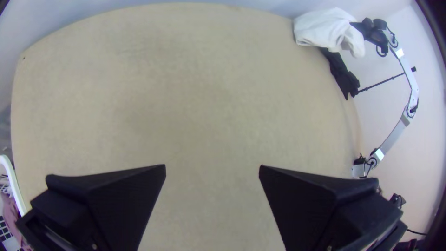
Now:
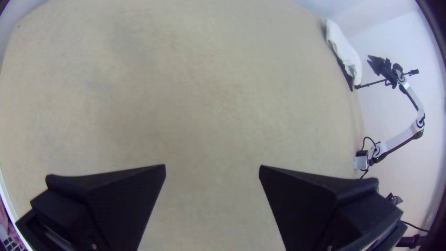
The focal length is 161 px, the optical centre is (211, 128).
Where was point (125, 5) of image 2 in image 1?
[122, 44]
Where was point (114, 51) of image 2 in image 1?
[117, 93]
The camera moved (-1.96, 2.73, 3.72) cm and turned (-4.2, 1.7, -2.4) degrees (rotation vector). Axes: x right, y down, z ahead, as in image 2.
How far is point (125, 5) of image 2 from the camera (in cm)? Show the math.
Same point in image 1: (122, 44)
Lens distortion: too large to triangulate
Estimated depth ≈ 17.5 cm
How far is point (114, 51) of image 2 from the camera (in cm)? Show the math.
Same point in image 1: (117, 93)
Lens distortion: too large to triangulate
Estimated depth ≈ 16.7 cm
